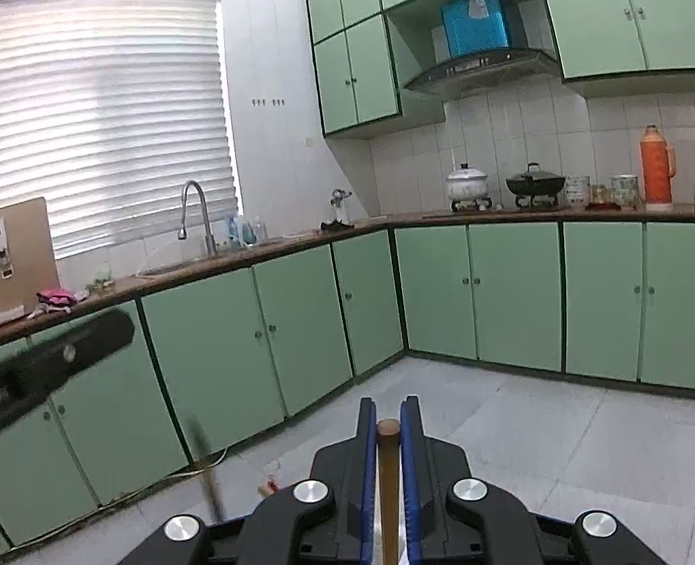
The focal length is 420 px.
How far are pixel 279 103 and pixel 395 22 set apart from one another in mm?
843

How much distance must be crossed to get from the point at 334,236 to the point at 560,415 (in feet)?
4.227

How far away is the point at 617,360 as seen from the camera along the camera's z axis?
1498 mm

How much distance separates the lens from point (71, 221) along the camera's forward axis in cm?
159.4

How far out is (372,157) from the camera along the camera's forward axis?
2.912 meters

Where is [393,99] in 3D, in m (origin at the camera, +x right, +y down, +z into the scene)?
(0.234, -1.003, 2.134)

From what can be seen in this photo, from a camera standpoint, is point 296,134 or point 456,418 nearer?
point 456,418

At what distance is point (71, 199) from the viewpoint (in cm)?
158.7

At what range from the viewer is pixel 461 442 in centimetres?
146.3

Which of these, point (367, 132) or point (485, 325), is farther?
point (367, 132)

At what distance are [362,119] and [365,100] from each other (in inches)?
4.65

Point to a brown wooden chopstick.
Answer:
(388, 520)

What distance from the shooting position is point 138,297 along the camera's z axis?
1.351 meters

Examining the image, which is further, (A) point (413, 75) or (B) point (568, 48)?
(A) point (413, 75)

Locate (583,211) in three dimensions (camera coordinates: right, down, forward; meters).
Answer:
(0.967, -0.306, 1.519)

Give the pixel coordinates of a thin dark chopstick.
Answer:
[208, 479]

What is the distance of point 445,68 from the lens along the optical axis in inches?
72.05

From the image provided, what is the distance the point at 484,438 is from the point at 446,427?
180 mm

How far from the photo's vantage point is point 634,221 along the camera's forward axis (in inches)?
52.40
